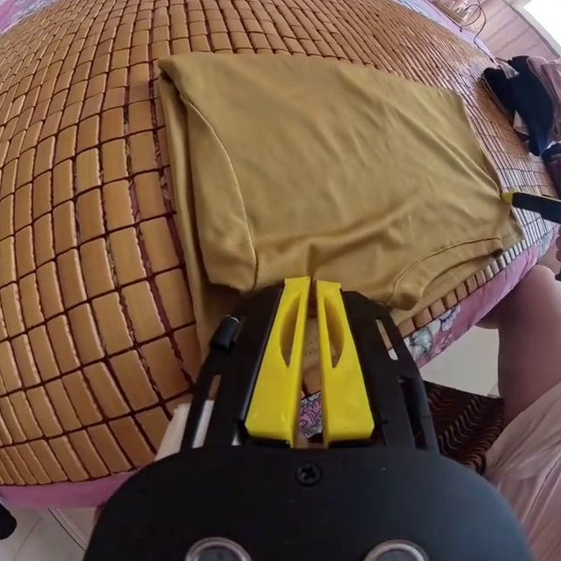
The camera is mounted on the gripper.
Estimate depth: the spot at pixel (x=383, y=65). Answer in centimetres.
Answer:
About 28.0 cm.
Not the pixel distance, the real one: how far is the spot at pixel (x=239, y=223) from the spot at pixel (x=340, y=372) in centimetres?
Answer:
About 13.2 cm.
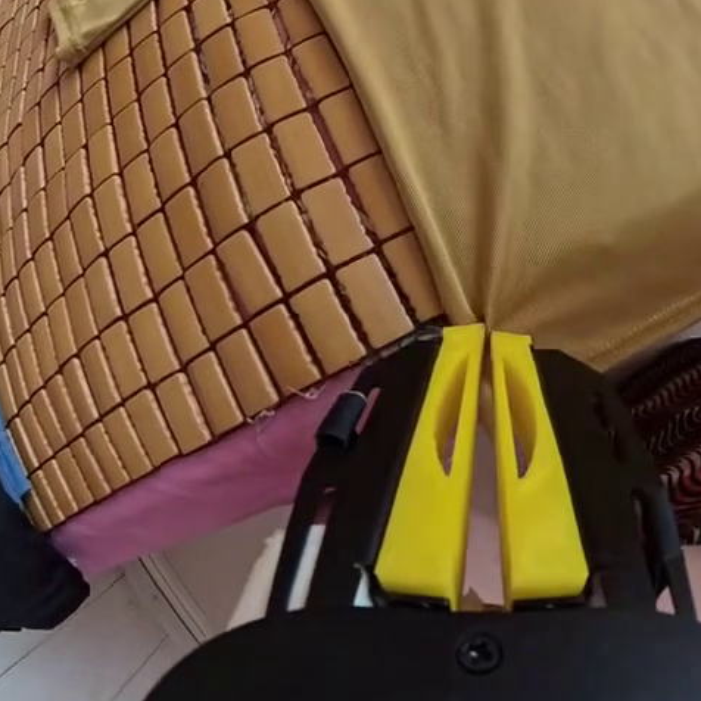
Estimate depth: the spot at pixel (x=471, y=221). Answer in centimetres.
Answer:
About 17.1 cm.
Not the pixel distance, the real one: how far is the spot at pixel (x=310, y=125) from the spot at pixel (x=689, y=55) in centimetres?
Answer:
About 20.6 cm.
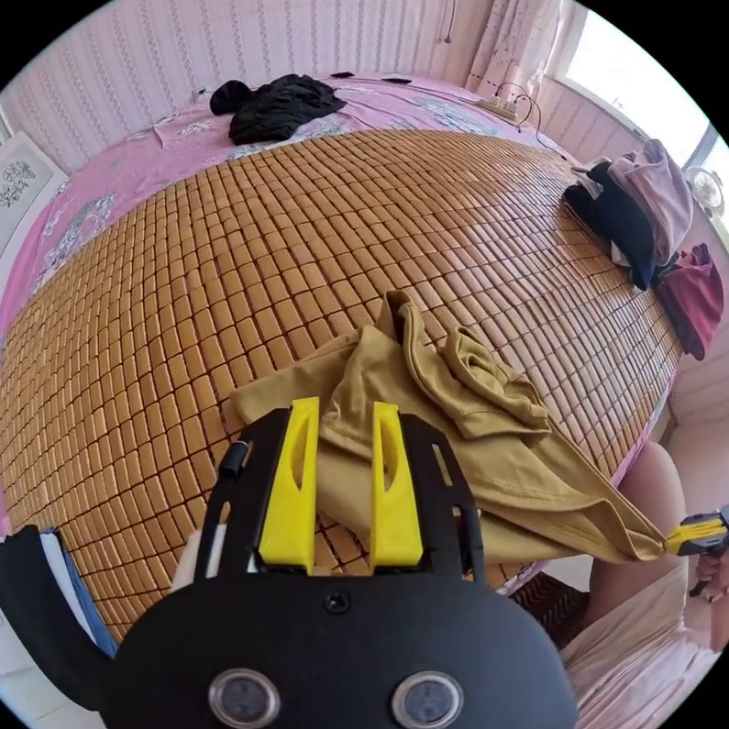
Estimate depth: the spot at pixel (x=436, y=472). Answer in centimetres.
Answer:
About 8.1 cm.
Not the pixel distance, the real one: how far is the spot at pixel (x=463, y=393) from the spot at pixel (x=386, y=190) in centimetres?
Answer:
About 36.7 cm.
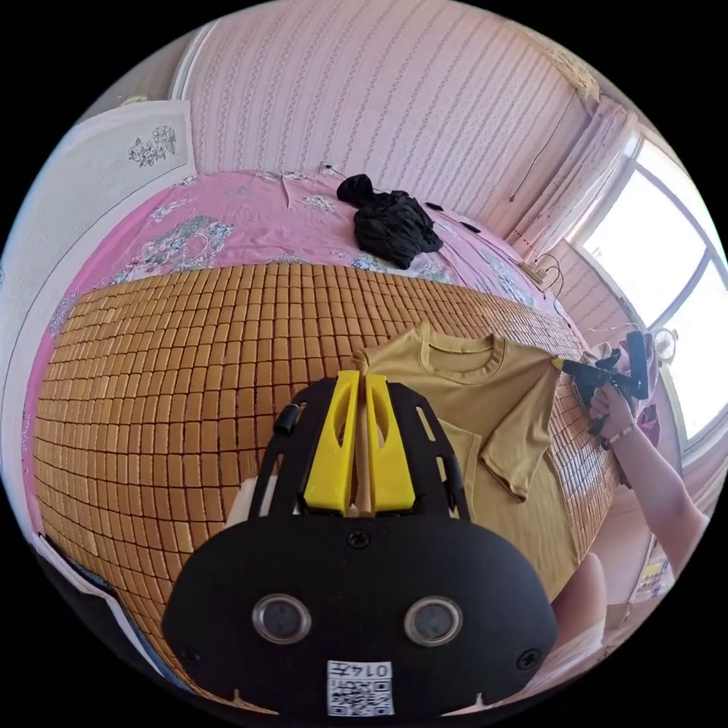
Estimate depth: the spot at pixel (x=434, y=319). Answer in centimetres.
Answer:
About 45.4 cm.
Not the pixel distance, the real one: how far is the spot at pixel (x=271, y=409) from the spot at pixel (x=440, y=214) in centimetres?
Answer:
About 134.4 cm.
